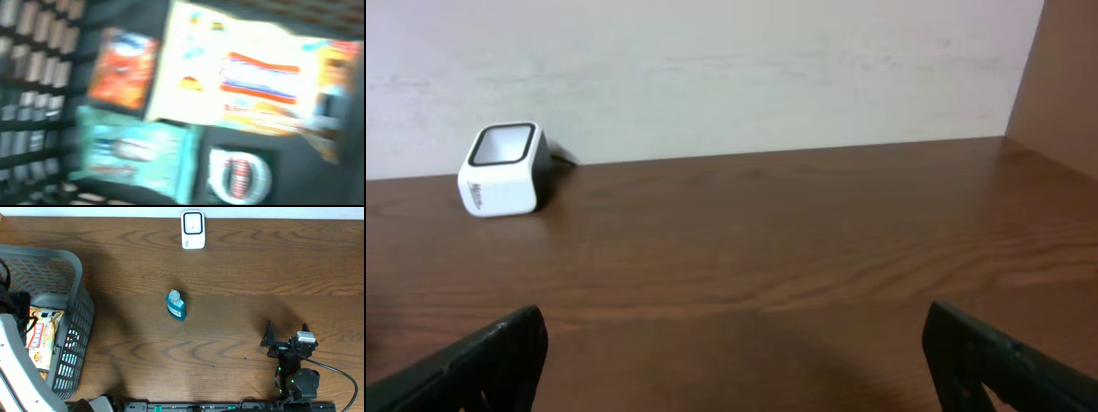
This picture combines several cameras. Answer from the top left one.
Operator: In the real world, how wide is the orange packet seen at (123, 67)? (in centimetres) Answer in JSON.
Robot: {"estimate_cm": 5.8}
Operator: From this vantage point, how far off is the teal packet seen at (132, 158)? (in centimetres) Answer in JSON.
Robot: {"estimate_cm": 33.0}
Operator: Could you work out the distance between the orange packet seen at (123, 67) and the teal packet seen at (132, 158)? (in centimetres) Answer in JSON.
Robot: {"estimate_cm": 9.3}
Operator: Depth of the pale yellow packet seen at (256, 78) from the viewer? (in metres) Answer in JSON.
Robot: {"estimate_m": 0.332}
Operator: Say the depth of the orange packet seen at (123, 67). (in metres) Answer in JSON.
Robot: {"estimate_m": 0.326}
